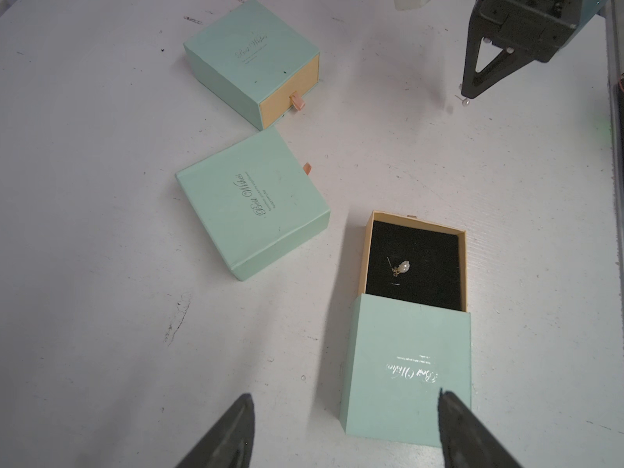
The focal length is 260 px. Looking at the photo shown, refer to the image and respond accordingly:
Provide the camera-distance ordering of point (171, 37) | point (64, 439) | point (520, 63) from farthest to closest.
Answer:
point (171, 37)
point (520, 63)
point (64, 439)

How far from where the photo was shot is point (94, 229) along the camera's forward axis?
22.7cm

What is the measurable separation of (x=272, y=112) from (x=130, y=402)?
252 millimetres

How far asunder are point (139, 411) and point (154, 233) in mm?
126

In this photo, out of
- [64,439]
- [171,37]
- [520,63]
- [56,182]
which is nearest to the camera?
[64,439]

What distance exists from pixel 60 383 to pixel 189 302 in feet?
0.317

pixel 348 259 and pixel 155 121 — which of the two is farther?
pixel 155 121

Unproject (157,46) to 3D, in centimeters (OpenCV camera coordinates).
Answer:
(-16.2, -18.5, 28.9)

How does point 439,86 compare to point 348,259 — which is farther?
point 439,86

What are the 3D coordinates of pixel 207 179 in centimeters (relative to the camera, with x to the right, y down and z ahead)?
(-8.1, -3.9, 21.0)

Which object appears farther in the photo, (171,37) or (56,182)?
(171,37)

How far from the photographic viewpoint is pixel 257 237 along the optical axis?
199mm

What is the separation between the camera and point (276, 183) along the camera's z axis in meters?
0.215

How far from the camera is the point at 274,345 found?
0.689ft

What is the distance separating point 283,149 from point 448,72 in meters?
0.245

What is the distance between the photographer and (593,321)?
0.795 feet

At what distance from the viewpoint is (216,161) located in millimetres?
215

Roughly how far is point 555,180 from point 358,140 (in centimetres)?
23.2

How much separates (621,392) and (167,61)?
53.8 centimetres

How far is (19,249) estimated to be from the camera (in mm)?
218

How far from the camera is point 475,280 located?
9.59 inches

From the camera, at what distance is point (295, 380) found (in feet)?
0.669

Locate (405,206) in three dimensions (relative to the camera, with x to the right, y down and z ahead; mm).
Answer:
(94, -25, 260)
